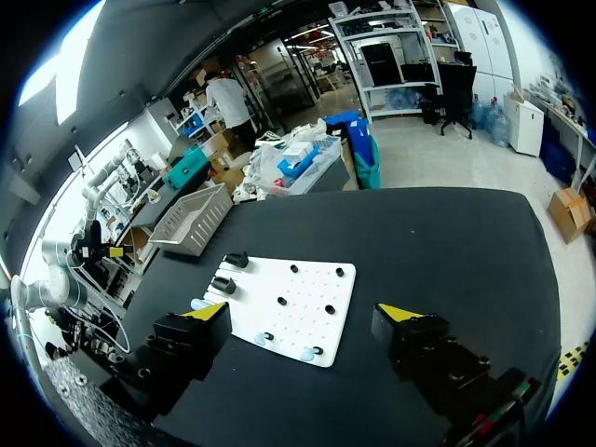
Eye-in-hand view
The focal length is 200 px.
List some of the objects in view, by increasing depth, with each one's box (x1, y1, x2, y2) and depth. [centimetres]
1. white pegboard: [204, 257, 356, 367], 28.0 cm
2. black peg: [211, 277, 237, 294], 33.0 cm
3. black peg: [224, 251, 249, 268], 36.6 cm
4. gray plastic basket: [149, 183, 233, 256], 68.9 cm

